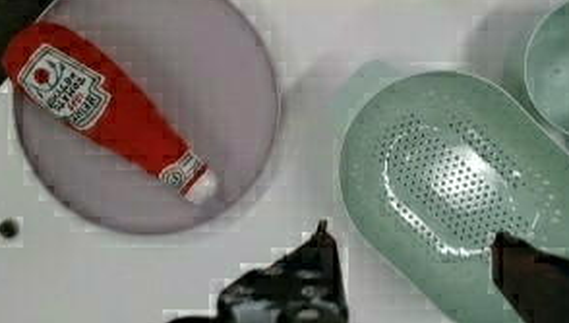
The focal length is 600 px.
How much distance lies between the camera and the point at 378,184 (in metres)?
0.55

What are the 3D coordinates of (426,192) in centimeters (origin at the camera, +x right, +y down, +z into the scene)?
(13.3, 2.9, 55.5)

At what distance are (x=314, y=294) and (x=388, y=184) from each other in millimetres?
441

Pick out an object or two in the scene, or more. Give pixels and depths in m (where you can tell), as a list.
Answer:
- ketchup plate (186, 60)
- bench (175, 291)
- strainer (475, 200): 0.553 m

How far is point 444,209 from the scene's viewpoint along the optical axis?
0.56 meters

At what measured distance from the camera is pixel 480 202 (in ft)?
1.81

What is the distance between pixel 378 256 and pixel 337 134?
0.12 metres

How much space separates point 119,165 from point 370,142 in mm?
235

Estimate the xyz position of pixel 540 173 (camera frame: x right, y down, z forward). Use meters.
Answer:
(0.229, 0.010, 0.528)

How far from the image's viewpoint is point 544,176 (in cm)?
52.7

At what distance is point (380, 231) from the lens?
21.20 inches

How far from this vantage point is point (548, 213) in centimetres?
53.2

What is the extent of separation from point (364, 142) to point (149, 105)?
194mm

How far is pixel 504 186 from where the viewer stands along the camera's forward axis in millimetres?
547

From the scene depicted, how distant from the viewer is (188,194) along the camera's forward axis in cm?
54.4
